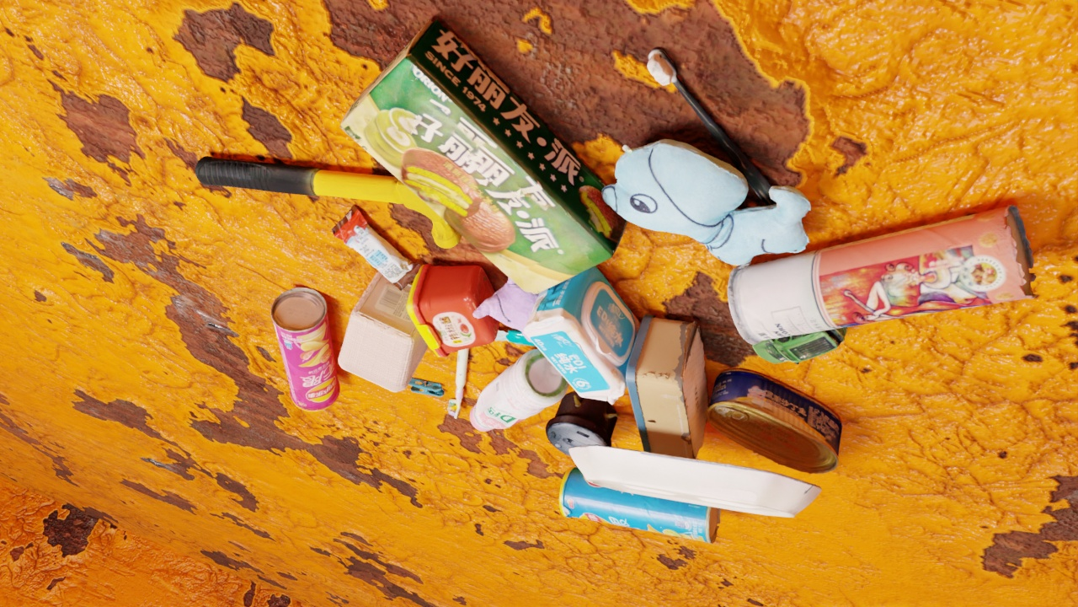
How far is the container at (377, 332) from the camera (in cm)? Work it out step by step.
Opposite edges: (407, 287), (361, 378)
True span across the view ≈ 12.0 cm
Span in the image = sqrt((407 - 361)^2 + (378 - 287)^2) = 102 px
Focal length ≈ 770 px
Depth = focal length * true span / span in the image = 770 * 12.0 / 102 = 90.6 cm
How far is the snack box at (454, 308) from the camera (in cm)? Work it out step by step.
Opposite edges: (445, 265), (445, 356)
True span across the view ≈ 9.9 cm
Span in the image = 356 - 265 = 91 px
Depth = focal length * true span / span in the image = 770 * 9.9 / 91 = 83.8 cm
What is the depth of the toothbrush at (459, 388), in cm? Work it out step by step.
Opposite edges: (464, 348), (453, 417)
True span across the view ≈ 9.1 cm
Span in the image = sqrt((464 - 453)^2 + (417 - 348)^2) = 70 px
Depth = focal length * true span / span in the image = 770 * 9.1 / 70 = 100.1 cm
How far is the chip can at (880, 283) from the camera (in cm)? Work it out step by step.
Opposite edges: (732, 315), (1029, 248)
True span across the view ≈ 24.2 cm
Span in the image = sqrt((1029 - 732)^2 + (315 - 248)^2) = 304 px
Depth = focal length * true span / span in the image = 770 * 24.2 / 304 = 61.3 cm
